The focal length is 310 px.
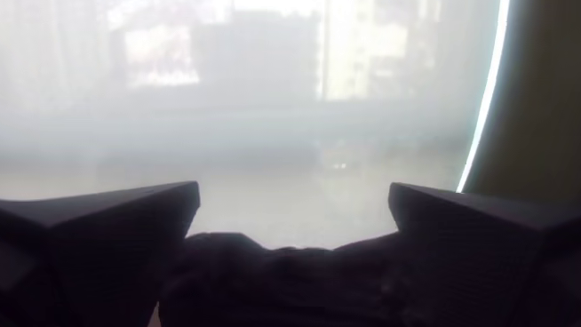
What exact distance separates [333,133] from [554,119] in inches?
18.93

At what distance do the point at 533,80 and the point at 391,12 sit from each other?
14.75 inches

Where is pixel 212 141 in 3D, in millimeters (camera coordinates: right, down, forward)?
(-133, -35, 513)

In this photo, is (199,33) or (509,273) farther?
(199,33)

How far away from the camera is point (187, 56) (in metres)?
0.424

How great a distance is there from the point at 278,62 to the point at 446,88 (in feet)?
1.065

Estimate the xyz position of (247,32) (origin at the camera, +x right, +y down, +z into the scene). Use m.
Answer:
(-0.065, -0.191, 0.416)

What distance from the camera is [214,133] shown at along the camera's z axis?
19.86 inches

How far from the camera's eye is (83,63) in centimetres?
40.1

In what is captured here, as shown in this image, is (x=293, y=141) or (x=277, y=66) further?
(x=293, y=141)

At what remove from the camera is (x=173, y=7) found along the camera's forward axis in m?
0.379

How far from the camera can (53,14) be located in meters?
0.345

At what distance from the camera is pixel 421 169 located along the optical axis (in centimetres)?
62.1

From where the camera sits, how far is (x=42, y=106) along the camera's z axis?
428 millimetres

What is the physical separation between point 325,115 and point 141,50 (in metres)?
0.322

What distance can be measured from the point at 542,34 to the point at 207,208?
78.8 centimetres

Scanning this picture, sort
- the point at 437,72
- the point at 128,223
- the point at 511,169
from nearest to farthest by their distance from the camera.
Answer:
1. the point at 128,223
2. the point at 437,72
3. the point at 511,169

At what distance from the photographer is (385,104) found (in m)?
0.517

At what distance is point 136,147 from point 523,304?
22.11 inches

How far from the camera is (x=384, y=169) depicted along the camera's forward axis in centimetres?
60.0

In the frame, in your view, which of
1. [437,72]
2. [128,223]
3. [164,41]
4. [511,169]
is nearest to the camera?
[128,223]

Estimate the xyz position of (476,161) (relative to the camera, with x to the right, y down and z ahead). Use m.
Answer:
(0.444, 0.011, 0.637)
